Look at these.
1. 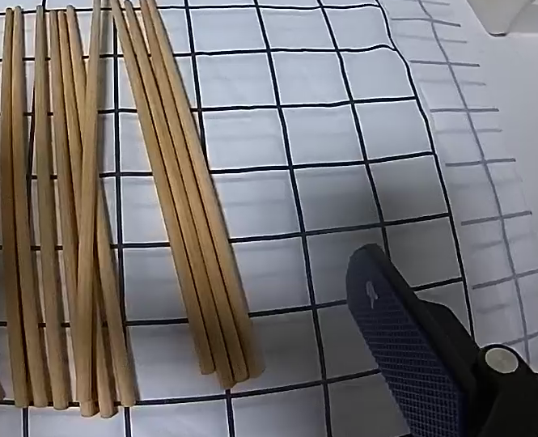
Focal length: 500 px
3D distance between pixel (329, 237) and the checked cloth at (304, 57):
0.115 metres.
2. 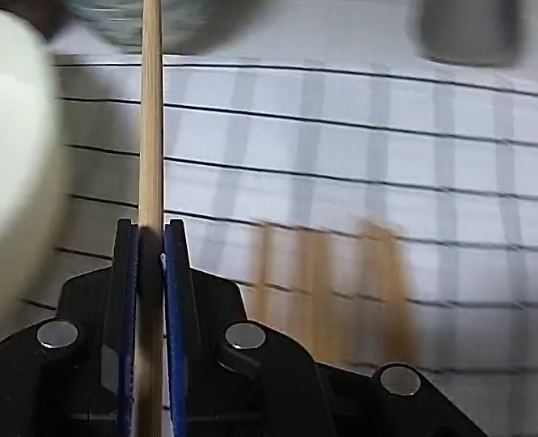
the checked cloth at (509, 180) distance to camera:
0.314 metres.
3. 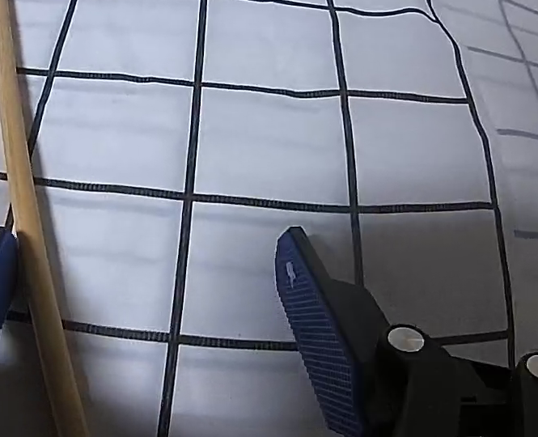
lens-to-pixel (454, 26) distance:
0.185 metres.
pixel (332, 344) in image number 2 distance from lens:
0.262 metres.
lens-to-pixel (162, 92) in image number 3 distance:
0.146 metres.
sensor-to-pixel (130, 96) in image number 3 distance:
0.143 metres.
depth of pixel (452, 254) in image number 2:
0.289 metres.
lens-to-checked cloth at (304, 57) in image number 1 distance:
0.302 metres.
